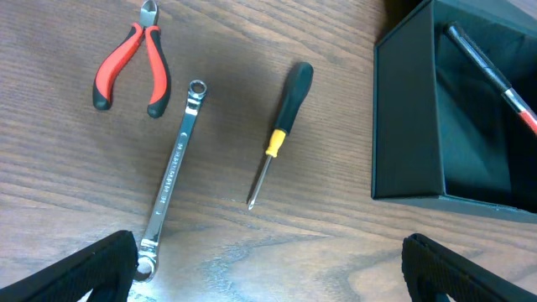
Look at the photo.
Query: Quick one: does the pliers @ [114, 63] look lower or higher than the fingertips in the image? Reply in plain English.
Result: In the image, the pliers @ [114, 63] appears higher than the fingertips.
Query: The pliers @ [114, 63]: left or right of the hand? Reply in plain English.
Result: Left, that's it.
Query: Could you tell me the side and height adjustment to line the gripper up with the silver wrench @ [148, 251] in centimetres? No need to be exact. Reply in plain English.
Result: Adjust 9 centimetres left and 8 centimetres down.
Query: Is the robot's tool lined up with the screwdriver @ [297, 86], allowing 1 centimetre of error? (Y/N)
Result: N
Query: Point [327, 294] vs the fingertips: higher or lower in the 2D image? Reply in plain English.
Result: In the 2D image, point [327, 294] appears lower than the fingertips.
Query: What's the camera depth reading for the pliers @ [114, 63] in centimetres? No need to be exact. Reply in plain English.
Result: Around 22 centimetres.
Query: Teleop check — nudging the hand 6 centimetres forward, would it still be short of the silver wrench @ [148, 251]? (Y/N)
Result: Y
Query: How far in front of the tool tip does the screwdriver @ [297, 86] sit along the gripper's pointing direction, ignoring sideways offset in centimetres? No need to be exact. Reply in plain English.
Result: 19 centimetres forward.
